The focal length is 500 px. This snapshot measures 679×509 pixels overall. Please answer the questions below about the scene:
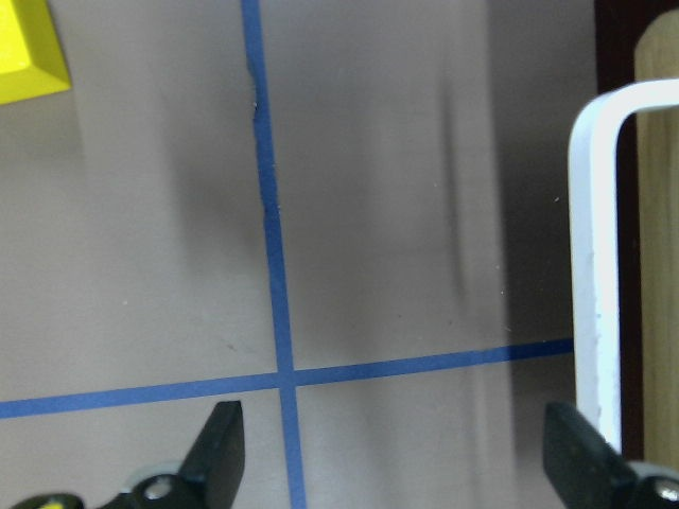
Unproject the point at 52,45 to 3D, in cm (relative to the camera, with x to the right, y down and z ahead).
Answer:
(-15.4, -10.8, 25.7)

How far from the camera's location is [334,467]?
1.070 ft

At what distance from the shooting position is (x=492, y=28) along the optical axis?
11.81 inches

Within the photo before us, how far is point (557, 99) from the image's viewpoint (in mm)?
312

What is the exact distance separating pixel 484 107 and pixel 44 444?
0.337 m

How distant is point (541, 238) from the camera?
324mm

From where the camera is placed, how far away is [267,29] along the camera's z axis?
28.1 centimetres

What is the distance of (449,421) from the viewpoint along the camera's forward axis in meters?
0.333

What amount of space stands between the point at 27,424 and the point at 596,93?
40.5 centimetres

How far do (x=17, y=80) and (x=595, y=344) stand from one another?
0.277 m

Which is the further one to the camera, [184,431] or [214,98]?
[184,431]

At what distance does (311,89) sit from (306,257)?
0.099 meters

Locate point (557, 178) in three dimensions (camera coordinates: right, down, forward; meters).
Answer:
(0.135, -0.048, 0.320)

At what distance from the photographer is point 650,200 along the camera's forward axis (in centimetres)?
21.0

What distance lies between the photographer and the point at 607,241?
6.42 inches

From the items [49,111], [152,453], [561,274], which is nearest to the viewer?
[49,111]

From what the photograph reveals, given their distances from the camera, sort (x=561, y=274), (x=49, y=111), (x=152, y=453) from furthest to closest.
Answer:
(x=561, y=274), (x=152, y=453), (x=49, y=111)

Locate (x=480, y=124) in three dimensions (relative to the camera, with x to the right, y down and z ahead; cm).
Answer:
(8.2, -8.0, 30.7)

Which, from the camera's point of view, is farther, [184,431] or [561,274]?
[561,274]

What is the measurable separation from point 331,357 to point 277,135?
141 mm

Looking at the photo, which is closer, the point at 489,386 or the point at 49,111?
the point at 49,111

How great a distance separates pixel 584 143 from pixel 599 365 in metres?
0.075

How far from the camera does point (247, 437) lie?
31.5cm
